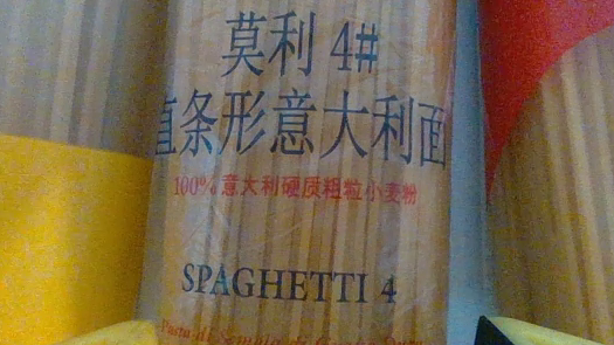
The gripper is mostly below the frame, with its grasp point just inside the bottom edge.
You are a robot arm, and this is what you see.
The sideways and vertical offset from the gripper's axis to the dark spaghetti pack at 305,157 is 0.002 m left and 0.033 m up.
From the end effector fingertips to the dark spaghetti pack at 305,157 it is 0.038 m.
